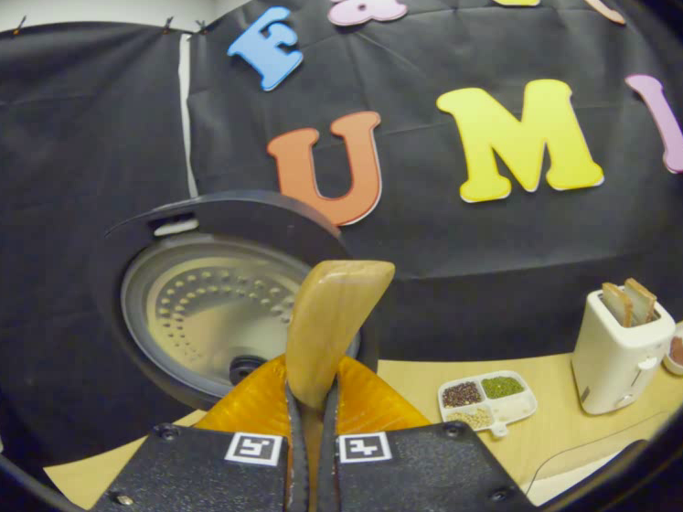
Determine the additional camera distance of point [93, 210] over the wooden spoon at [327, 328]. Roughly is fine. 46 centimetres.
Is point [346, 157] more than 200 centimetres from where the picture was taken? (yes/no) No.
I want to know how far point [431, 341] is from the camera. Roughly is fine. 66 centimetres.
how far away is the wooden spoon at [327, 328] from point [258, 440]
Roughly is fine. 5 centimetres.
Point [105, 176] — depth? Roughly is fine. 58 centimetres.
